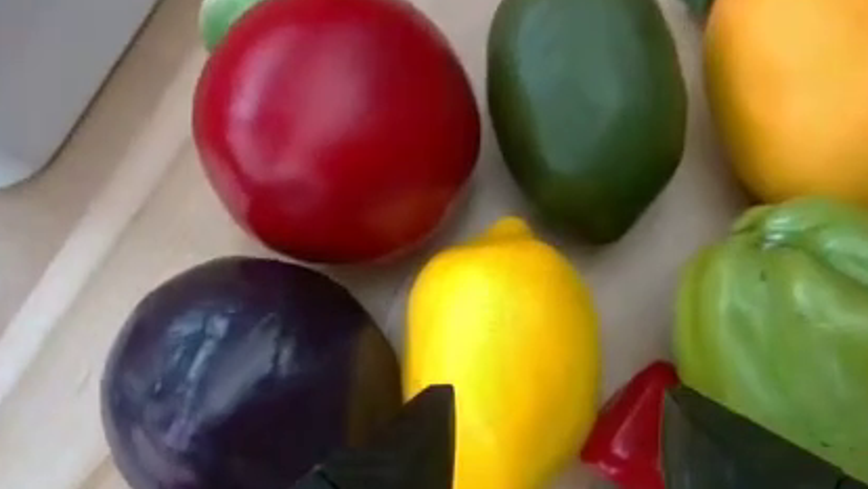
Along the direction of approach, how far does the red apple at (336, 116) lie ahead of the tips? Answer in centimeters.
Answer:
5.8 centimeters ahead.
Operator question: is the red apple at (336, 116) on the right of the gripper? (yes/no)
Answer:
No.
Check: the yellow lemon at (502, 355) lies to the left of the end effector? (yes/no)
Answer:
Yes.
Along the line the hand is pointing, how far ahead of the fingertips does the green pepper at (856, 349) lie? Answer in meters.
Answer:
Looks like 0.021 meters.
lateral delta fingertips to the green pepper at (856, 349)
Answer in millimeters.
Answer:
About 57 millimeters to the right.
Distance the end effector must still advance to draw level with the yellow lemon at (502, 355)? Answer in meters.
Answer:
0.042 meters ahead.
